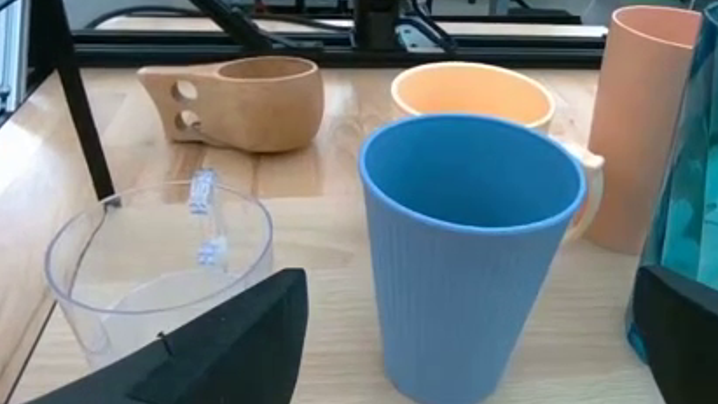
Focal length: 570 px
### What depth would a depth sensor at the camera report for the blue cup seen at x=465, y=252? Answer in cm.
17.7

### Point x=252, y=39 — depth? Answer in cm.
64.9

### Is it point x=285, y=212 or point x=404, y=44 that's closer to the camera?
point x=285, y=212

